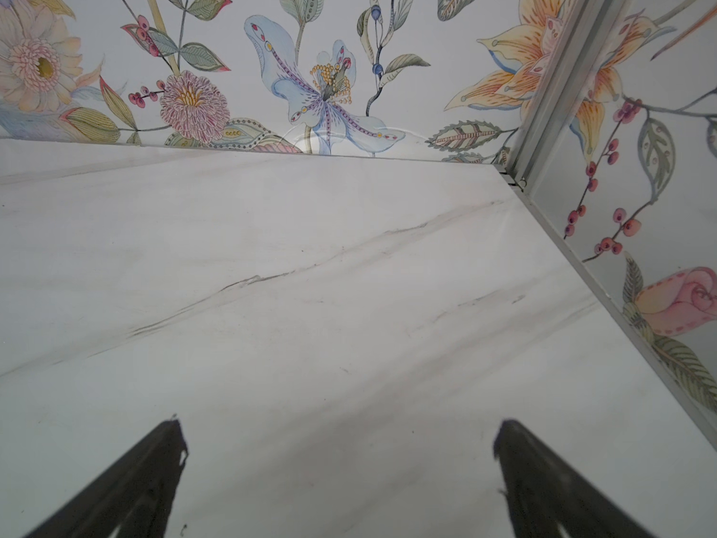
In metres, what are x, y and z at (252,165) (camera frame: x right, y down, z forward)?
(-0.135, -0.122, 0.392)

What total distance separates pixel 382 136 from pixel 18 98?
19.30 inches

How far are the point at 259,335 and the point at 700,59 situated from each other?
429 mm

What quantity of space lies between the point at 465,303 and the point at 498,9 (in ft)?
1.112

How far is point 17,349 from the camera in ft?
0.625

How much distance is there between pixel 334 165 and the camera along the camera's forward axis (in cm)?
41.7

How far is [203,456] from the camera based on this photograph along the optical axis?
0.167 m

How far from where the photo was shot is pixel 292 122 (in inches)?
17.58

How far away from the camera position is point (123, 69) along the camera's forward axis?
0.383 m

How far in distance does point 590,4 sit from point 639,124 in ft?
0.478

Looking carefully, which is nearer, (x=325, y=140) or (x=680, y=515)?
(x=680, y=515)

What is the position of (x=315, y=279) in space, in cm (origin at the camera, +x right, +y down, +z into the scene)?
(-3.7, 0.7, 26.8)

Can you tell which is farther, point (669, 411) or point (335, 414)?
point (669, 411)

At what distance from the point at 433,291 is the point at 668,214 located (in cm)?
23.6

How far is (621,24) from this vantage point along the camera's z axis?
1.191ft

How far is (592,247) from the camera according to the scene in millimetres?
395

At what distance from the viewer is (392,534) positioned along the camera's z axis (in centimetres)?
15.8

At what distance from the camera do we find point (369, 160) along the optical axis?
438 mm

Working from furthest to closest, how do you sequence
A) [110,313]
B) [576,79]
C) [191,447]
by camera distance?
1. [576,79]
2. [110,313]
3. [191,447]

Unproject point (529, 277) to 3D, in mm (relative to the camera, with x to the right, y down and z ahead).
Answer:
(154, 7, 304)

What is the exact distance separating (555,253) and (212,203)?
35.5cm

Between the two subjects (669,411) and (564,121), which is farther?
(564,121)

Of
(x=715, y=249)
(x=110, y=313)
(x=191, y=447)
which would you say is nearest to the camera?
(x=191, y=447)
